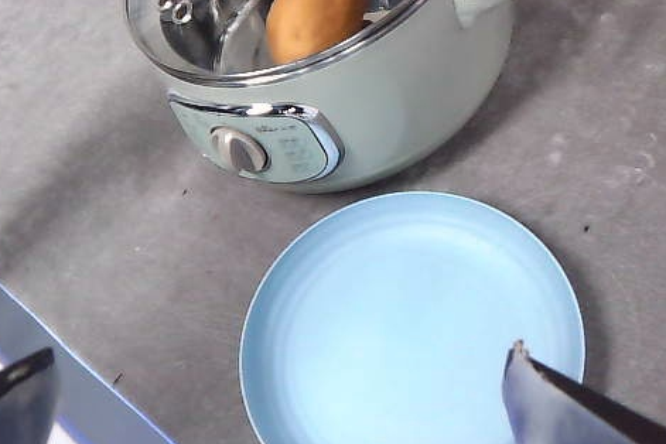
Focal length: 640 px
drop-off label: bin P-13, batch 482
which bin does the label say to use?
Bin P-13

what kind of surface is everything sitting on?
It's a mottled grey surface with a few small dark specks on it.

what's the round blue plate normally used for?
It's normally used for serving or holding food.

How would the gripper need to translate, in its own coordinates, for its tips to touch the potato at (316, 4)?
22 mm to the right, 66 mm up and 334 mm forward in the hand's frame.

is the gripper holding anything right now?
No, the jaws are open and empty.

